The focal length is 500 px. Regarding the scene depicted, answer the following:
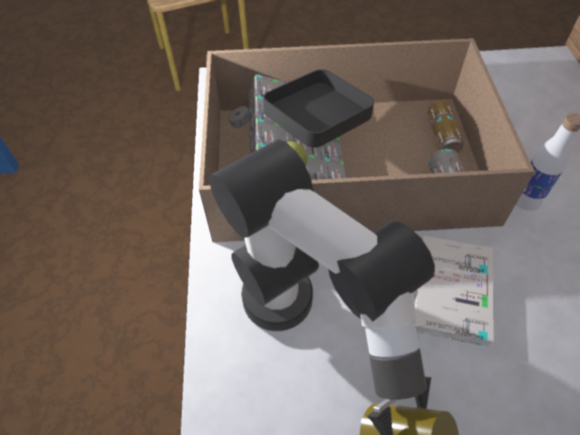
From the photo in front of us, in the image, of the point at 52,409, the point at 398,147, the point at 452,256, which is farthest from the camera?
the point at 52,409

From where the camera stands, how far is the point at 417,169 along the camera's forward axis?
1.11 m

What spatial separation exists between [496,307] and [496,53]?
0.78 m

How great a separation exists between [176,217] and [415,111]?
1.18 meters

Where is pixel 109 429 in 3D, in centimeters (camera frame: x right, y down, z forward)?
(-57.5, 67.3, 157.8)

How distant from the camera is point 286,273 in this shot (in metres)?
0.78

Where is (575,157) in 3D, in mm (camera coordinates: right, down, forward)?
(651, -138, 1132)

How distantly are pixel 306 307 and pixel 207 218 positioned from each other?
0.829 ft

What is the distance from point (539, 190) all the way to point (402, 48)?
1.410 ft

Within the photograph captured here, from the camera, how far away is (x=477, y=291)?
2.983ft

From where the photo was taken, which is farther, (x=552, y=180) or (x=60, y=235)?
(x=60, y=235)

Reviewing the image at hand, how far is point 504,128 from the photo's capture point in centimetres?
97.6

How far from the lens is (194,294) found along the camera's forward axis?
0.94 m

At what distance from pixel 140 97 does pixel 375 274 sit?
2.18 m

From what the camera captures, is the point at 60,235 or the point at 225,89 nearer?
the point at 225,89

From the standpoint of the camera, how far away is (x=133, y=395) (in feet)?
5.38

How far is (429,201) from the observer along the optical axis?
94.0cm

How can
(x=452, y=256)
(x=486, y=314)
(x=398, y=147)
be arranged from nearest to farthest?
(x=486, y=314) < (x=452, y=256) < (x=398, y=147)

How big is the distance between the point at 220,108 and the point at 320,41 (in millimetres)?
1729

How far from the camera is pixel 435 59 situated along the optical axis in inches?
45.32

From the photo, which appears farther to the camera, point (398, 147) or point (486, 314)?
point (398, 147)

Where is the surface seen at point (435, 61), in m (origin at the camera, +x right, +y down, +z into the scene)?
(0.339, -0.364, 1.155)

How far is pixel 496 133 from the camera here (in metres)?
1.01
